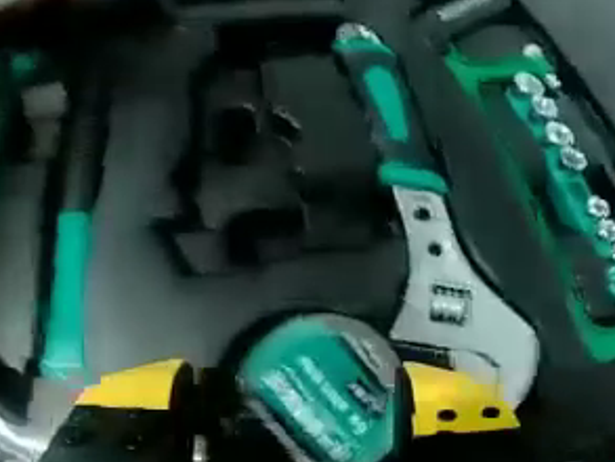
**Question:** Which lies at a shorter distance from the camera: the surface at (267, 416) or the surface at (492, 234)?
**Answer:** surface at (267, 416)

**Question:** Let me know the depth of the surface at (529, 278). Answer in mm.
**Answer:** 158

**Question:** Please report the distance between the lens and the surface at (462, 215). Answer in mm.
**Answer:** 171

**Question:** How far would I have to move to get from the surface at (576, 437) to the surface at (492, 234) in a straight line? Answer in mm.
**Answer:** 89

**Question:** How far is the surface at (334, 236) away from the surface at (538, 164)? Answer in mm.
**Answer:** 105

